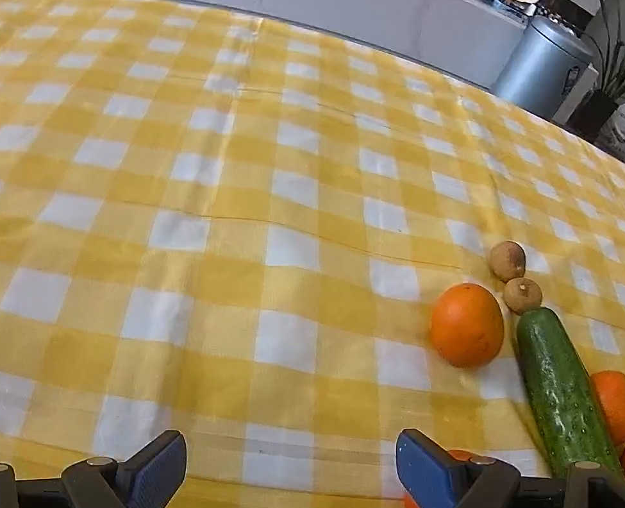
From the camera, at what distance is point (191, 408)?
191 mm

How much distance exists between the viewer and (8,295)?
0.646 ft

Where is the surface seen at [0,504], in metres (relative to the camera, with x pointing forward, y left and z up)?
(0.065, 0.057, -0.044)

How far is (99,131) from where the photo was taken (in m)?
0.292

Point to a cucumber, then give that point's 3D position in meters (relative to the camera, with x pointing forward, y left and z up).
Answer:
(561, 390), at (0.228, -0.137, -0.069)

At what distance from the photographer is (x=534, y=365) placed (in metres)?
0.247

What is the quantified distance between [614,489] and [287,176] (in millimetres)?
267

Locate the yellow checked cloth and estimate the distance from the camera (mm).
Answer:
(160, 218), 256 mm

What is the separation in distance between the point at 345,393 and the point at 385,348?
1.47 inches

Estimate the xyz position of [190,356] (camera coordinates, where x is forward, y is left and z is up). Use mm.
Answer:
(208, 55, -45)

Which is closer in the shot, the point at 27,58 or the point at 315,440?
the point at 315,440

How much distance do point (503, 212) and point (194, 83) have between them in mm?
268

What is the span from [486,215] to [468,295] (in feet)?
0.467

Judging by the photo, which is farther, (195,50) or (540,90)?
(540,90)

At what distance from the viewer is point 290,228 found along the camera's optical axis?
27.9cm

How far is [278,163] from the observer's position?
318 mm

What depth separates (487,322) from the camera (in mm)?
234

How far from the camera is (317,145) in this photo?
346 millimetres

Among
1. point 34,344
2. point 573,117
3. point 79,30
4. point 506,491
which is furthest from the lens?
point 573,117
